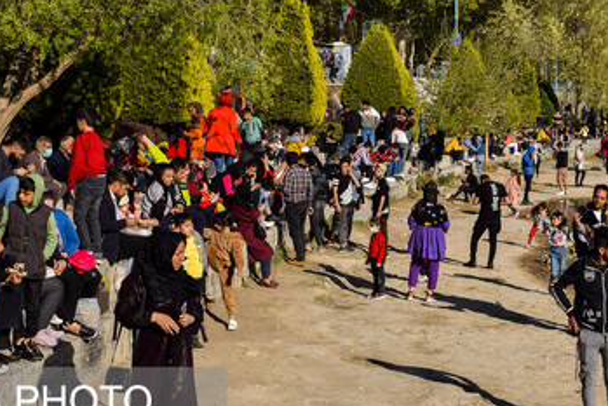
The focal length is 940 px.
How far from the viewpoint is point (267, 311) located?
1341cm

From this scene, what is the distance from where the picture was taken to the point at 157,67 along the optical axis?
77.0 feet

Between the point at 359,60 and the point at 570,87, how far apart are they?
24.9m

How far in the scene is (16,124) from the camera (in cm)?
2113

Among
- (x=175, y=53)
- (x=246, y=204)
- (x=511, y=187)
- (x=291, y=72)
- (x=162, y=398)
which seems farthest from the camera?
(x=291, y=72)

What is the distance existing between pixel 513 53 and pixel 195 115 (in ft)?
86.3

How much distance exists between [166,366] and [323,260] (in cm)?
978

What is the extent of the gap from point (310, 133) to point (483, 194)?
51.6 ft

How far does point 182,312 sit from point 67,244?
3.03 meters

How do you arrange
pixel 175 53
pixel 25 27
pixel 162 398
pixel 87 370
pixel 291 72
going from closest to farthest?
1. pixel 162 398
2. pixel 87 370
3. pixel 25 27
4. pixel 175 53
5. pixel 291 72

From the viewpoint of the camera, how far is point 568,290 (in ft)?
58.0

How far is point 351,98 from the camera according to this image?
1497 inches

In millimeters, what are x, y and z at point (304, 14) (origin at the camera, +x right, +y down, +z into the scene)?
(15, -6328, 31856)

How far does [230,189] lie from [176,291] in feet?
24.3

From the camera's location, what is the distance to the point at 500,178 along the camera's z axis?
1371 inches

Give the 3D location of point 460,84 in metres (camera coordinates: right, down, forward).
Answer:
(5.43, -4.11, 32.34)

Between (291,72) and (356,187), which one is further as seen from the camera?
(291,72)

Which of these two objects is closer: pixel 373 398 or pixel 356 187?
pixel 373 398

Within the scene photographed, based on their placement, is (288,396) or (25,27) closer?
(288,396)

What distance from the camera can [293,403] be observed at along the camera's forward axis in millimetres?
9841

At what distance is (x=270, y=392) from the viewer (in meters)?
10.1

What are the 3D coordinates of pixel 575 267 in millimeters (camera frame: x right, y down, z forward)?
(2640, 628, 8975)

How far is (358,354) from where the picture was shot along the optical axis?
11.9m
